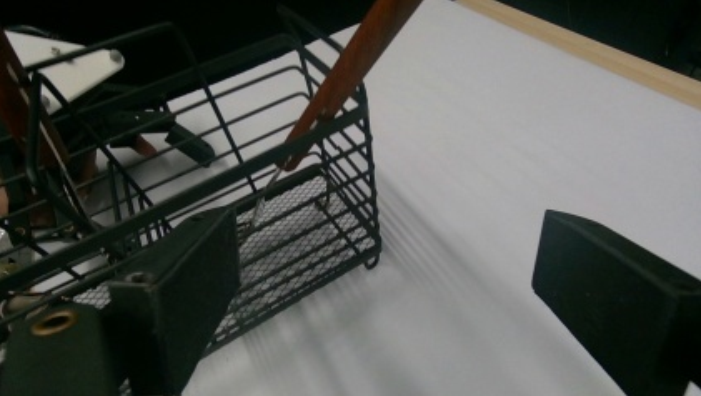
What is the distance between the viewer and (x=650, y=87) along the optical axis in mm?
342

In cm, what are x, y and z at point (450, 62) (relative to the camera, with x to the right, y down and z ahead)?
(10.3, -14.0, 37.3)

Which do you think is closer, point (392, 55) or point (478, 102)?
point (478, 102)

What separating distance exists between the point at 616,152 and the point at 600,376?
0.17m

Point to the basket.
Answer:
(248, 190)

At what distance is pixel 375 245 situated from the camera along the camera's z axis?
0.21 metres

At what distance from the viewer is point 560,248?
0.09 meters

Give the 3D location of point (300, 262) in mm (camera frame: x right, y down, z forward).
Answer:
(-33, 43, 243)

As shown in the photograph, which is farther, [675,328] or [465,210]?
[465,210]

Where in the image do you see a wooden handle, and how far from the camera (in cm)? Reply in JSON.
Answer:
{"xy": [357, 55], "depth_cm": 11.1}

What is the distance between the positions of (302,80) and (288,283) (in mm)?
231

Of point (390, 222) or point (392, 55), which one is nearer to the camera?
point (390, 222)

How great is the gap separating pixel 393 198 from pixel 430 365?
0.12 m

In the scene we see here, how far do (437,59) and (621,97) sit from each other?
0.17m

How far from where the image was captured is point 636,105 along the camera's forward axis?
0.995 feet

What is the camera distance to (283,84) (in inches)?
14.94

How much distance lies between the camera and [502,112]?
316 mm

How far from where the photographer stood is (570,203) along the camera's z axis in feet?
0.82

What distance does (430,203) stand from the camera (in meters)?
0.26
